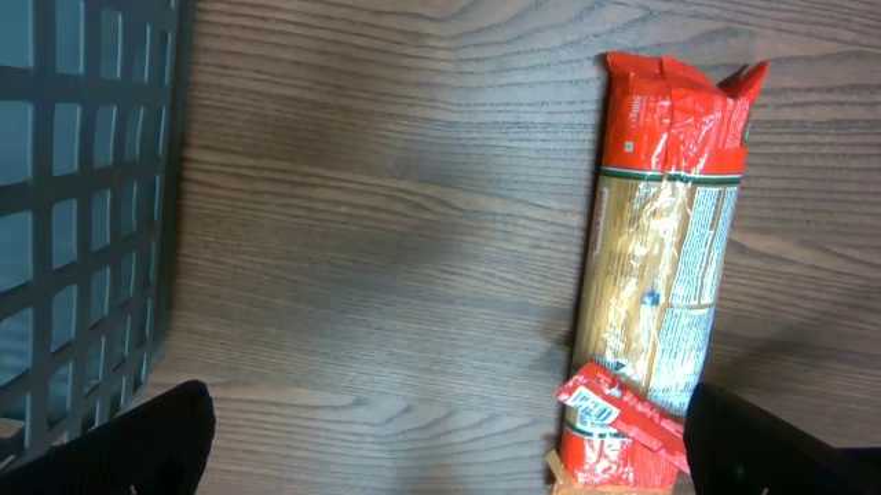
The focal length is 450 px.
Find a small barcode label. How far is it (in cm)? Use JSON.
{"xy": [585, 403], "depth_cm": 30.2}
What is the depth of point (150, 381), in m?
0.321
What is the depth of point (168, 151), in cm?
25.9
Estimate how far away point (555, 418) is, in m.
0.334
